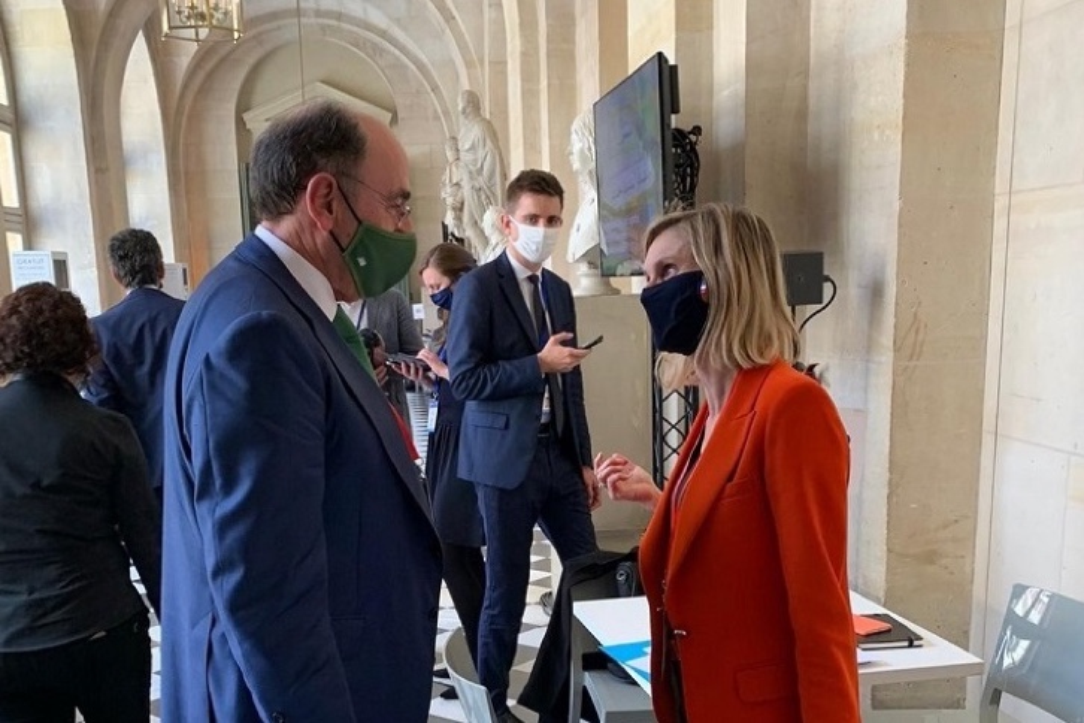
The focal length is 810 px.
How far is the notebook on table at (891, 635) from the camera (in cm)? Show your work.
Edges: (857, 639), (923, 639)
Physical size ≈ 15.1 cm
Size in pixels = 923 − 857 = 66 px
Depth = focal length × physical size / size in pixels = 810 × 15.1 / 66 = 185.3 cm
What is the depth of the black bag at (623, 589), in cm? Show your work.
Edges: (630, 558), (621, 679)
Physical size ≈ 35.4 cm
Size in pixels = √((630 − 621)² + (679 − 558)²) = 121 px
Depth = focal length × physical size / size in pixels = 810 × 35.4 / 121 = 237.0 cm
